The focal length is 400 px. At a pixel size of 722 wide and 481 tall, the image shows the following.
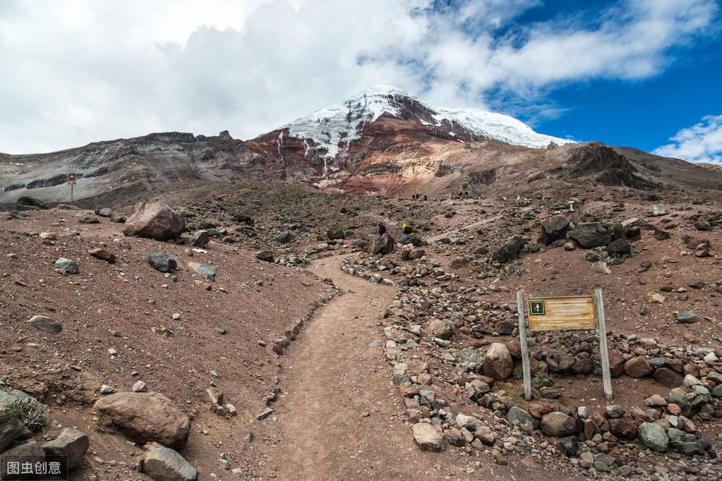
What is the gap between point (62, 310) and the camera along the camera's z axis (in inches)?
269

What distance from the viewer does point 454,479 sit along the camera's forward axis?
5.52 meters

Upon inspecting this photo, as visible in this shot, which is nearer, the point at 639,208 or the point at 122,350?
the point at 122,350

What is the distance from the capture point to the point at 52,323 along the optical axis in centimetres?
616

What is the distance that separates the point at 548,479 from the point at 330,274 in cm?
1493

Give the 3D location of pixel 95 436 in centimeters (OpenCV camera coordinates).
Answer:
(-319, 236, 476)

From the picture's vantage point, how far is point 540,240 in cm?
1691

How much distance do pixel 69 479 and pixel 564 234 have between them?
17.0m

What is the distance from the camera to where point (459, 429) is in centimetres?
652

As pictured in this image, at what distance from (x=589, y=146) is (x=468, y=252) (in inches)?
1370

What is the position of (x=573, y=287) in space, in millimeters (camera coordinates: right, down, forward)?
(6823, 1508, 12719)

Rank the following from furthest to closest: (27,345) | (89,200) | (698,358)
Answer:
1. (89,200)
2. (698,358)
3. (27,345)

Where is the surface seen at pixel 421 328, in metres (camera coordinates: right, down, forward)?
(1.72, 2.49, 11.20)

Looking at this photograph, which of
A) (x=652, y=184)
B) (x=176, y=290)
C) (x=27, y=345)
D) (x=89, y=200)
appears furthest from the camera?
(x=89, y=200)

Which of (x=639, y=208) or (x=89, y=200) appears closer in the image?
(x=639, y=208)

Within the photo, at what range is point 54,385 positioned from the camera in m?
5.01

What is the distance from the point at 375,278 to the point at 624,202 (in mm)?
17404

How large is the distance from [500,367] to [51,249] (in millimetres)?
10503

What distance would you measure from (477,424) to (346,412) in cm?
231

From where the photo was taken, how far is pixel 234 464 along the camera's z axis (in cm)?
569

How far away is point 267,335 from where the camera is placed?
10.4m

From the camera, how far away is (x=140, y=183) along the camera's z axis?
73000 mm
